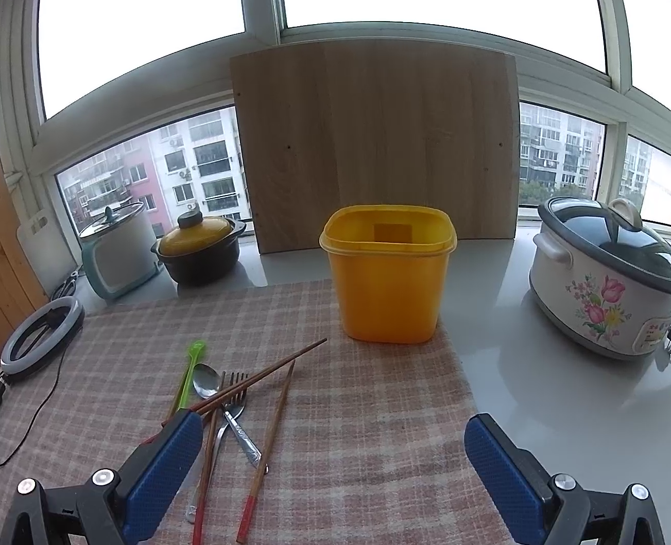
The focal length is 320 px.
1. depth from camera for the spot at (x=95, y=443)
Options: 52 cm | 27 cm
27 cm
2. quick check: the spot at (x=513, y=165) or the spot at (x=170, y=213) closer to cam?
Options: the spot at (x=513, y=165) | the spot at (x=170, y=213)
the spot at (x=513, y=165)
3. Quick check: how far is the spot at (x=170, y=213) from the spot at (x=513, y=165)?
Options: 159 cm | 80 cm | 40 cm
80 cm
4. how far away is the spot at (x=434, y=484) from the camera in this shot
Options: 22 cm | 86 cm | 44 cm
22 cm
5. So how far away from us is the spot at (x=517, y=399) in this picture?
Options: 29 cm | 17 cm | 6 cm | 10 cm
29 cm
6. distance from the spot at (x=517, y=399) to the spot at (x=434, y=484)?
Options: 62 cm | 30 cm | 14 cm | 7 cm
14 cm
